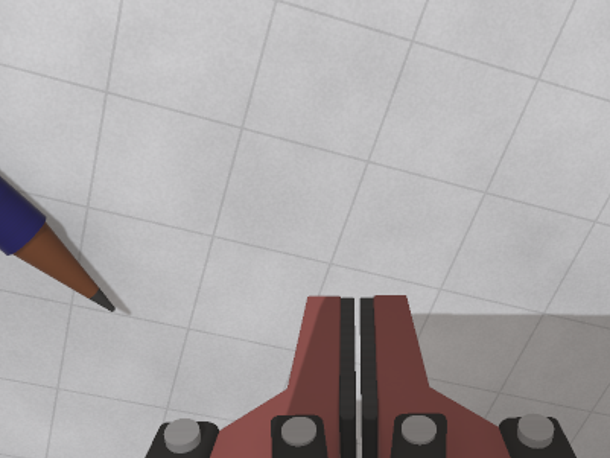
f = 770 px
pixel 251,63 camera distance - 6.6 inches
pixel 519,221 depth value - 7.5 inches
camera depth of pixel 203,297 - 7.9 inches
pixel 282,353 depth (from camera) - 8.3 inches
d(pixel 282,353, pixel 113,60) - 3.5 inches
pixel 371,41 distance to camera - 6.5 inches
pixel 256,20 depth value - 6.4 inches
